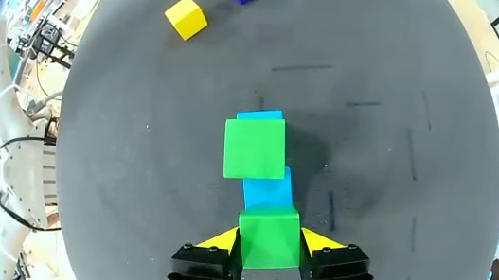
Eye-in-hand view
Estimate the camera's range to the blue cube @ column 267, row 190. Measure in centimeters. About 12.5 centimeters from the camera.
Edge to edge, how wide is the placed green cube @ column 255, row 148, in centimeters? It's about 3.0 centimeters across.
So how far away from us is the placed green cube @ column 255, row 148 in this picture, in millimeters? About 97 millimeters.
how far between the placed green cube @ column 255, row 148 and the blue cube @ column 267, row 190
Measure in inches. Looks like 1.5 inches.
